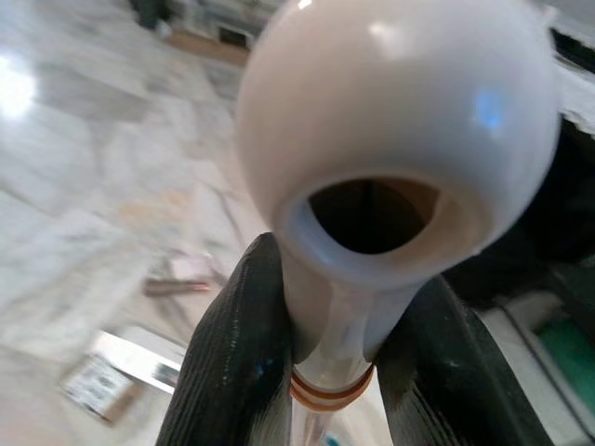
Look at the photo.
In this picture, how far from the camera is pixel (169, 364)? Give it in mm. Maybe 796 millimetres.
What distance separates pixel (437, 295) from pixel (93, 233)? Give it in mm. Roughly 1074 millimetres.
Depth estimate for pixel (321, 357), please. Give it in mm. Its depth is about 74 millimetres.
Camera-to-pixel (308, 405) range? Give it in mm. I'd say 91 millimetres.
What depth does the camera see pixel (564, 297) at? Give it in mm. It's roughly 909 millimetres from the lens.
